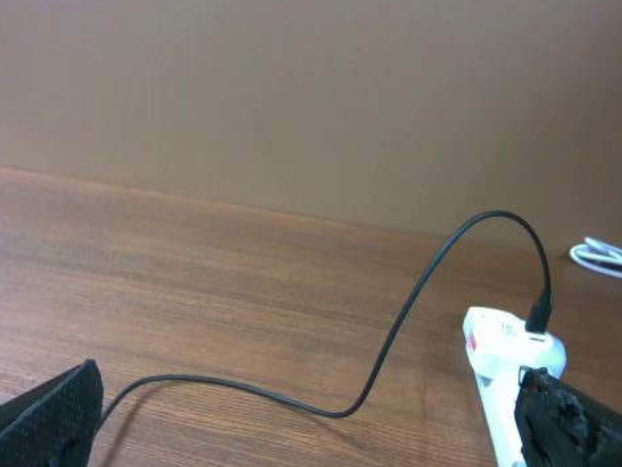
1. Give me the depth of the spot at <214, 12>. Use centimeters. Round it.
The camera is 53 cm from the spot at <214, 12>.
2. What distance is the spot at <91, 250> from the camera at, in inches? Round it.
The depth is 19 in.
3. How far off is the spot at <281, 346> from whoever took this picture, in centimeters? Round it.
The depth is 37 cm.
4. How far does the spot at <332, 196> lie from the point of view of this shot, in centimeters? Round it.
Close to 62 cm.
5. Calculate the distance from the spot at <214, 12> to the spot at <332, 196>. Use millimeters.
Close to 281 mm.
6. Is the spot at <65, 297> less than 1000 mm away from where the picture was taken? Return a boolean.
True
